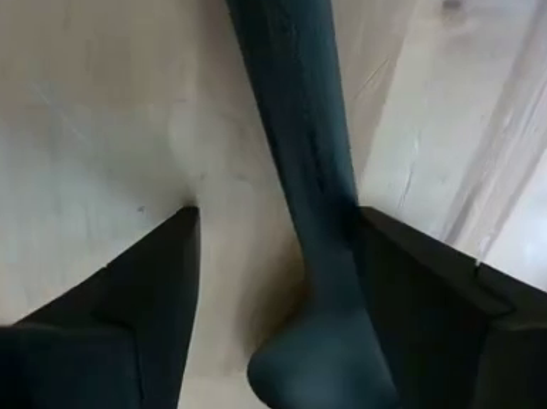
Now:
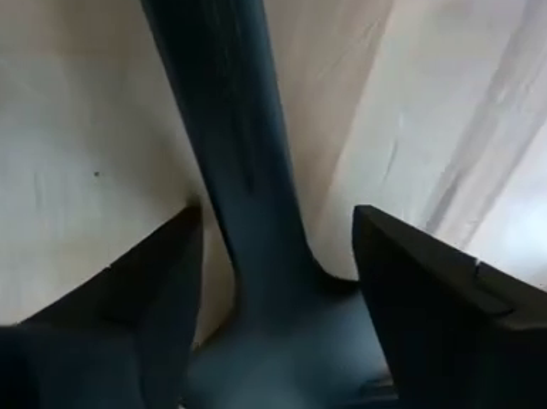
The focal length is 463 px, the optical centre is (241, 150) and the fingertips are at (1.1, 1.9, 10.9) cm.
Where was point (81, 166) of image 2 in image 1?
[122, 202]
